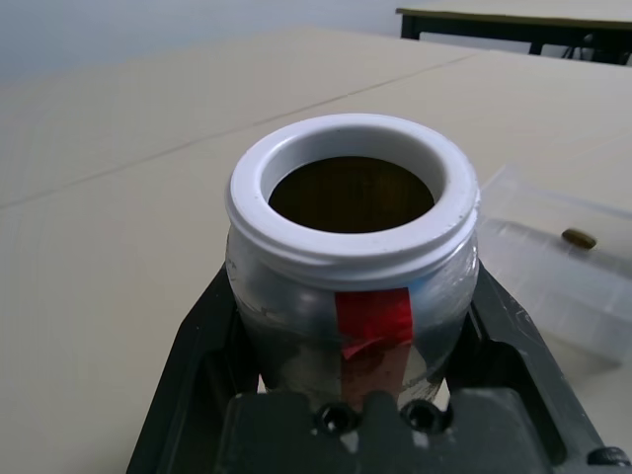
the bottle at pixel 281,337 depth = 76 millimeters
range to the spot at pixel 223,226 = 280 millimeters
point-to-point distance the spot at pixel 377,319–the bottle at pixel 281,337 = 20 millimeters
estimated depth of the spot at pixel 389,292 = 68 millimeters
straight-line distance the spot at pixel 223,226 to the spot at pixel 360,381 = 220 millimeters
